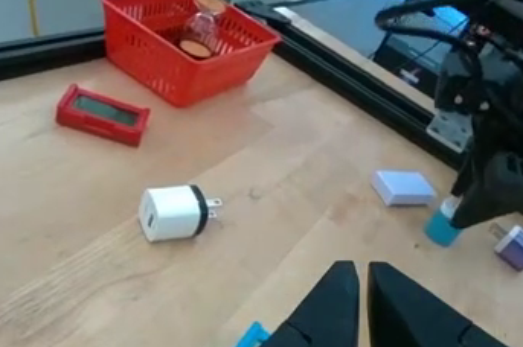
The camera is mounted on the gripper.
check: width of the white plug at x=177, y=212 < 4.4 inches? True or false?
True
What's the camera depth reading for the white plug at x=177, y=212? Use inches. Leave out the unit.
12.1
